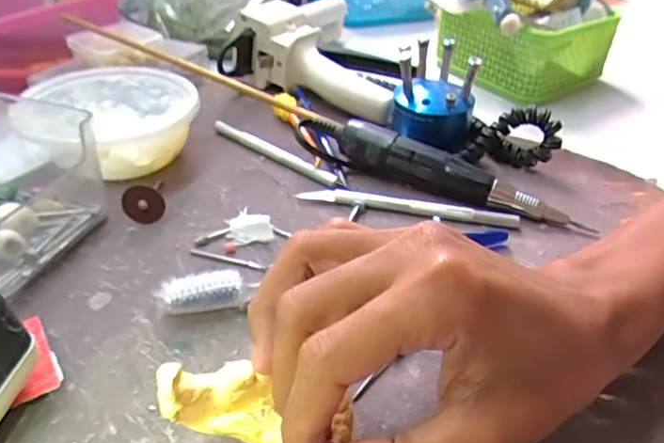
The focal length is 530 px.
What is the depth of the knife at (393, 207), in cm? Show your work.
Opposite edges: (299, 193), (520, 224)
True size parallel to the image plane ~ 14.0 cm
Apparent size = sqrt((520 - 299)**2 + (224 - 193)**2) = 223 px
Distance = focal length * true size / apparent size = 530 * 14.0 / 223 = 33.3 cm
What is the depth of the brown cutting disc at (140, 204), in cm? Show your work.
Opposite edges: (121, 204), (165, 204)
True size parallel to the image plane ~ 2.5 cm
Apparent size = 165 - 121 = 44 px
Distance = focal length * true size / apparent size = 530 * 2.5 / 44 = 30.1 cm
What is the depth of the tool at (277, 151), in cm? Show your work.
Opposite edges: (214, 124), (340, 185)
True size parallel to the image plane ~ 9.9 cm
Apparent size = sqrt((340 - 214)**2 + (185 - 124)**2) = 140 px
Distance = focal length * true size / apparent size = 530 * 9.9 / 140 = 37.5 cm
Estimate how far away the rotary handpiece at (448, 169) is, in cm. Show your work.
Opposite edges: (338, 146), (594, 231)
True size parallel to the image plane ~ 17.5 cm
Apparent size = sqrt((594 - 338)**2 + (231 - 146)**2) = 270 px
Distance = focal length * true size / apparent size = 530 * 17.5 / 270 = 34.4 cm
